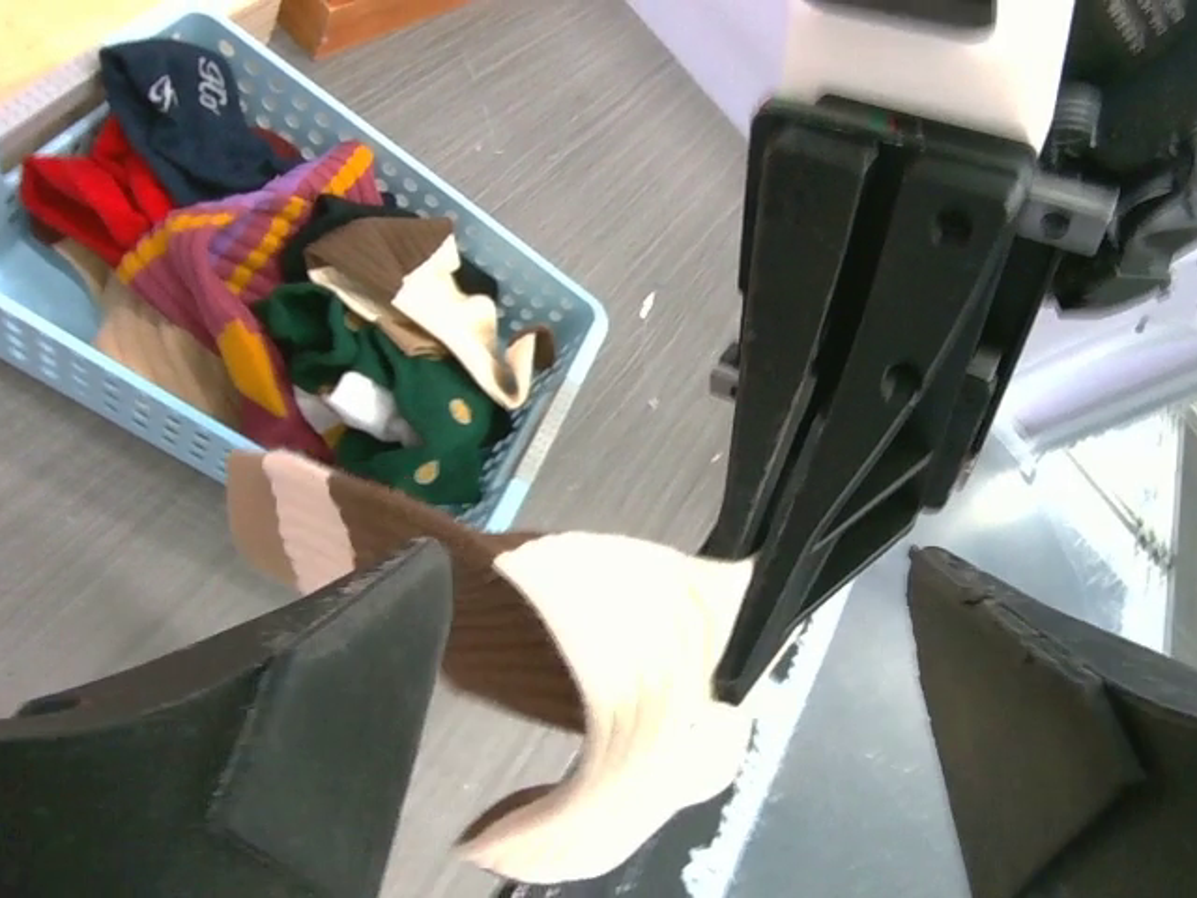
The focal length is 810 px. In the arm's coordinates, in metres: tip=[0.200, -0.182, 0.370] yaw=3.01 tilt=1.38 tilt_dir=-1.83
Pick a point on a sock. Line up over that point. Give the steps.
Sock: pixel (167, 79)
Spot straight below the gripper: (607, 586)
Gap right in the picture ≈ -0.143 m
Gap up in the picture ≈ 0.301 m
Picture right, in the arm's axes = (cos(yaw), sin(yaw)) = (cos(3.01), sin(3.01)) = (-0.991, 0.131)
Picture up, in the arm's axes = (-sin(yaw), cos(yaw)) = (-0.131, -0.991)
Move = gap right · picture right + gap up · picture up = -0.143 · (-0.991, 0.131) + 0.301 · (-0.131, -0.991) = (0.102, -0.317) m
Goal = tip + move = (0.200, -0.182) + (0.102, -0.317) = (0.302, -0.499) m
Distance to move = √(0.102² + (-0.317)²) = 0.333 m
Lined up to begin with (within 0.02 m)? 0.333 ≥ 0.02, so no
